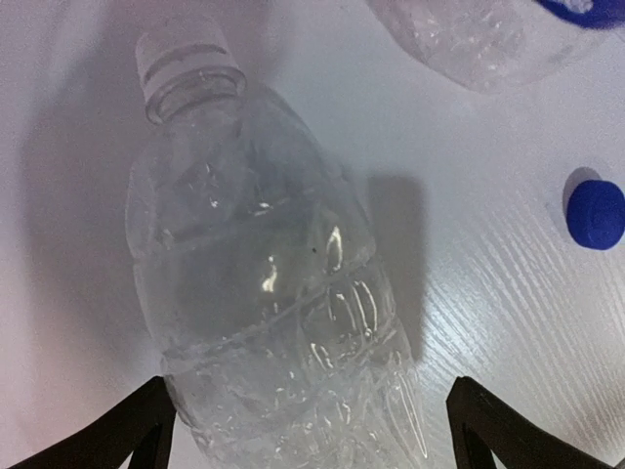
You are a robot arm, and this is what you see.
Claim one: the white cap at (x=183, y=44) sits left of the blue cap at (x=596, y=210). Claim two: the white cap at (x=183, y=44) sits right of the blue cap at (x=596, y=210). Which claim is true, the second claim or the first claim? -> the first claim
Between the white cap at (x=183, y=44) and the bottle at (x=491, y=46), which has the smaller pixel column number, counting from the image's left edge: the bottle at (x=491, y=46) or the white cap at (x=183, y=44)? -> the white cap
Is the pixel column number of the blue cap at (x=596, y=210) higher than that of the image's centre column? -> yes
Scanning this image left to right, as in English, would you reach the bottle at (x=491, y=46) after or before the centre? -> after
